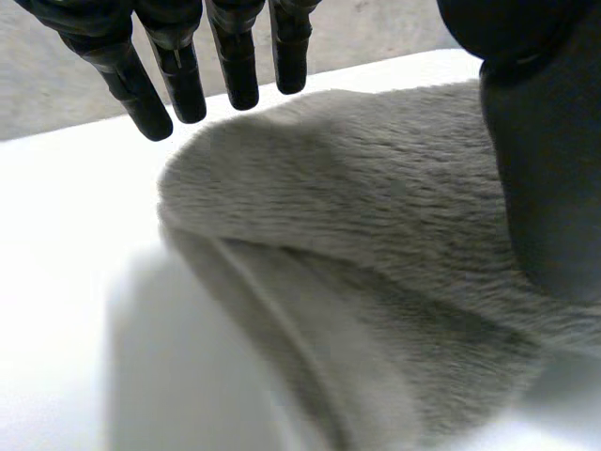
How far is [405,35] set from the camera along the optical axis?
31.16 inches

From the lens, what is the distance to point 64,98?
21.05 inches

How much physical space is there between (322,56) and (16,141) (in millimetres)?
530

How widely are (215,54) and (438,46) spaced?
53.0 cm

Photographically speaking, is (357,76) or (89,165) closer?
(89,165)

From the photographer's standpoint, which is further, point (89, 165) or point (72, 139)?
point (72, 139)

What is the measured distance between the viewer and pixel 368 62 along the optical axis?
77.3 centimetres

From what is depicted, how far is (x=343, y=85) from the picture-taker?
24.52 inches

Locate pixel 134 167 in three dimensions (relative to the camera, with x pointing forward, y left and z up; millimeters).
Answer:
(365, 166, 61)

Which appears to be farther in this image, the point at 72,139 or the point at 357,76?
the point at 357,76

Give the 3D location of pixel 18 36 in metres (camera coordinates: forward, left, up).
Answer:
(0.484, 0.374, 0.254)

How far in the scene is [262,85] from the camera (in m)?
0.664

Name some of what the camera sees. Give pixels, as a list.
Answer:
- towel (376,244)

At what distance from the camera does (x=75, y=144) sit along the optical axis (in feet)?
1.482

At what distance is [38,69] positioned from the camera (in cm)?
50.7

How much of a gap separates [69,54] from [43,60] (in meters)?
0.034

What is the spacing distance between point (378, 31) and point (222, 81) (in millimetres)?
354

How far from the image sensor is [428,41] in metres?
0.829
